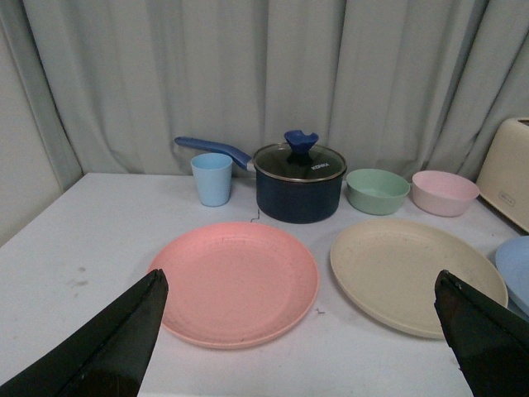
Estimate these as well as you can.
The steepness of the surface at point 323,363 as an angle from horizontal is 0 deg.
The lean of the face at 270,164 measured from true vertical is 87 deg.
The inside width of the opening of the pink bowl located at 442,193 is 12cm.
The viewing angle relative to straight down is 60 deg.
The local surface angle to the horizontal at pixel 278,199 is 82 deg.
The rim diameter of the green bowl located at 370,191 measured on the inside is 11cm.
